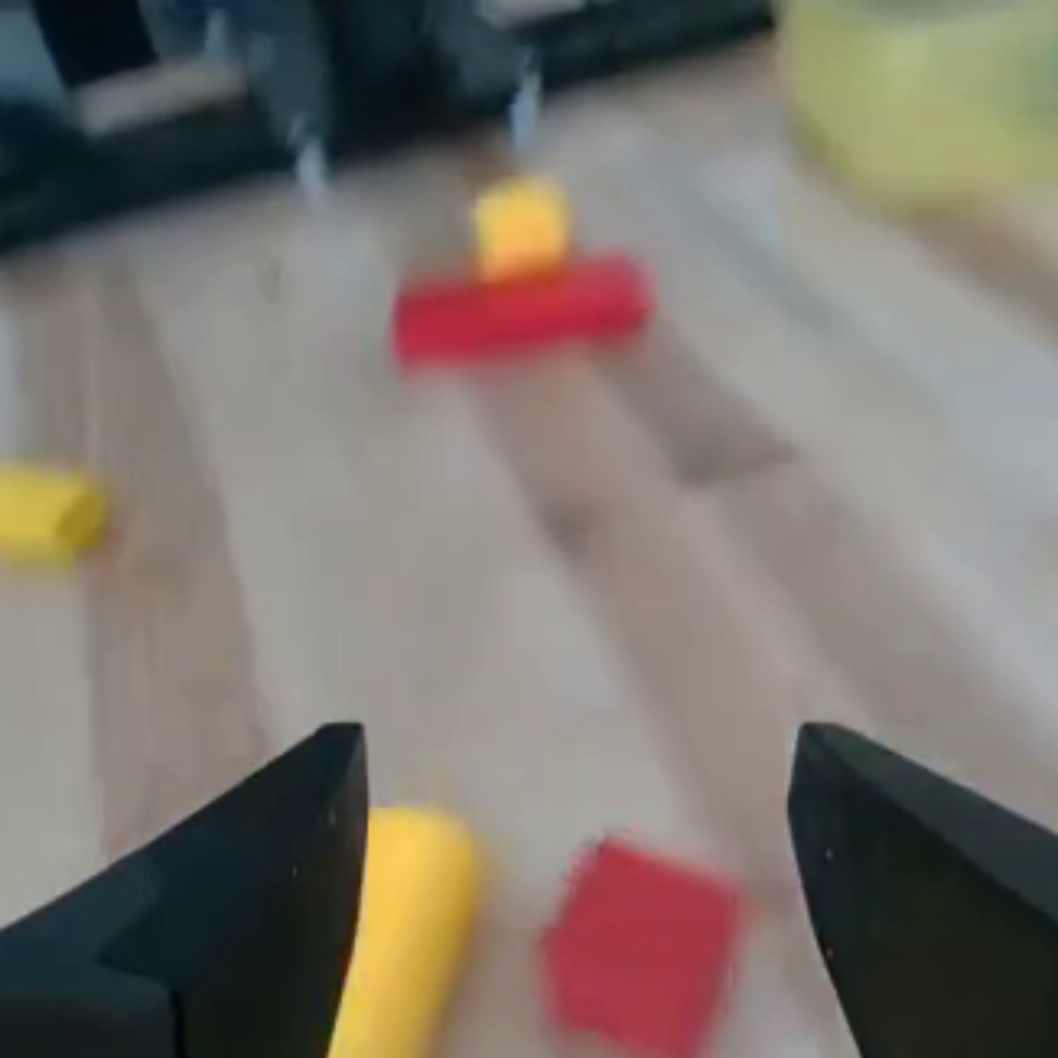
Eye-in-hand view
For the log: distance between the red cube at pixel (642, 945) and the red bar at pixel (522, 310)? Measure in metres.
0.241 metres
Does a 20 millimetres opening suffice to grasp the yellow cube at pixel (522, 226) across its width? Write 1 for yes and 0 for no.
0
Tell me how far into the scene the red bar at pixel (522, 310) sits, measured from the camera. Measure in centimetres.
36.9 centimetres
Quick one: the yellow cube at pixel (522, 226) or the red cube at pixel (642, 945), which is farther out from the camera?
the yellow cube
